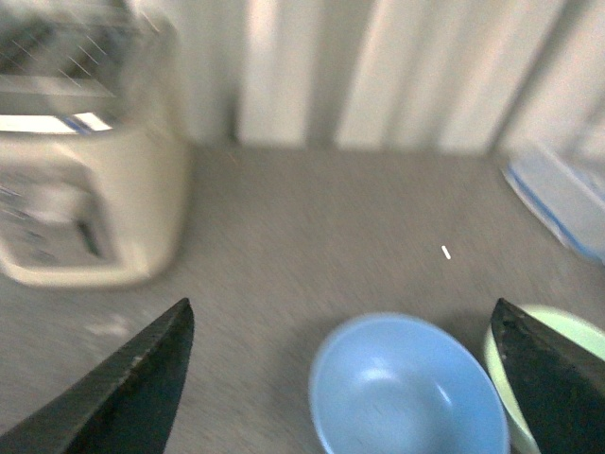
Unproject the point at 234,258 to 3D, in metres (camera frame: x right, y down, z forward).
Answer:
(-0.081, 0.031, 0.453)

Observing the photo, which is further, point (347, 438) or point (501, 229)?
point (501, 229)

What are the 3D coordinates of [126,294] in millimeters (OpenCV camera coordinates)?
(-183, 64, 390)

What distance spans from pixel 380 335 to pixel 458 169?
43.3 cm

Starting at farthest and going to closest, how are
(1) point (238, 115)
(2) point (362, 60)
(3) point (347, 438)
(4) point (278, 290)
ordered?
1. (1) point (238, 115)
2. (2) point (362, 60)
3. (4) point (278, 290)
4. (3) point (347, 438)

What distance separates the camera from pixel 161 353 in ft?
0.262

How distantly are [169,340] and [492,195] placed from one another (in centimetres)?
65.4

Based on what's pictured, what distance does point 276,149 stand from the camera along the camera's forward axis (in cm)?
64.9

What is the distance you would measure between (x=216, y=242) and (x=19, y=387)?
23.2 centimetres

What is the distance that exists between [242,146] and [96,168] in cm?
33.9

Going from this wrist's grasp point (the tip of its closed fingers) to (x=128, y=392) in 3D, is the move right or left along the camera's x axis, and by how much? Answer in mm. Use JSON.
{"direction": "left", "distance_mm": 41}

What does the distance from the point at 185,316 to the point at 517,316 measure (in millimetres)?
81

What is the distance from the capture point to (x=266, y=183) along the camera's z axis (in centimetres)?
57.9

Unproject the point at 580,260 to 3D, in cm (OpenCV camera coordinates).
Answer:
(40.3, 4.1, 54.0)

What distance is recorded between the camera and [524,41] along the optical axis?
528 millimetres

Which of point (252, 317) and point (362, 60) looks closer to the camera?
point (252, 317)

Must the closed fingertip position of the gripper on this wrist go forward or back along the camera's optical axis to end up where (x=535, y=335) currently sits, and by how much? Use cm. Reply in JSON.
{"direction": "back", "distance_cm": 1.9}

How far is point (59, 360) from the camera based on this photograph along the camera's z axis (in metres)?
0.340

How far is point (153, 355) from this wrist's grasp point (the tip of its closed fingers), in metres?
0.047

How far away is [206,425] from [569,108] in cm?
68.6

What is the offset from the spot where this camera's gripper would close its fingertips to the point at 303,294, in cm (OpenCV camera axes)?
(-0.7, 5.0, 33.3)

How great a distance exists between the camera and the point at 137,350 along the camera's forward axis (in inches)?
3.04

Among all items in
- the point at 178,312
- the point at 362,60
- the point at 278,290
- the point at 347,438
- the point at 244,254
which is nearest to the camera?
the point at 178,312

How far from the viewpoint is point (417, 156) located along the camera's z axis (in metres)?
0.696

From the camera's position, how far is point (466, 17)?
19.76 inches

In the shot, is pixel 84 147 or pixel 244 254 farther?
pixel 244 254

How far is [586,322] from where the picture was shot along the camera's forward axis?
446 mm
